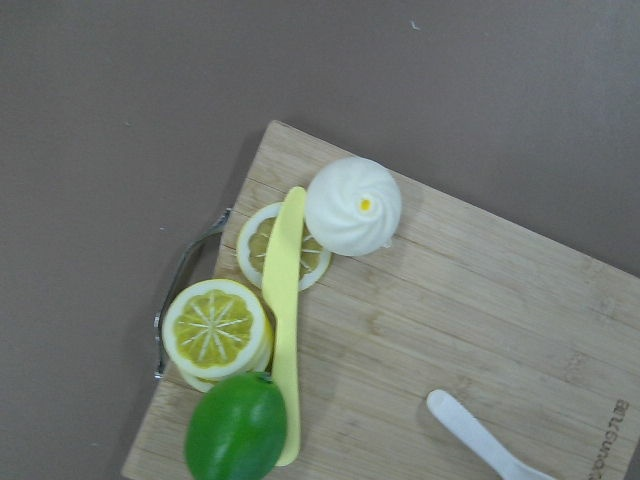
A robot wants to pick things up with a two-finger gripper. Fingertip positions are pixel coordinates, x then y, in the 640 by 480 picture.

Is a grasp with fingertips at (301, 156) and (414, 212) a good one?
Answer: Yes

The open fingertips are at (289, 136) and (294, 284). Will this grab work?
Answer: No

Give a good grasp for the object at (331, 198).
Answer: [[333, 144], [365, 270]]

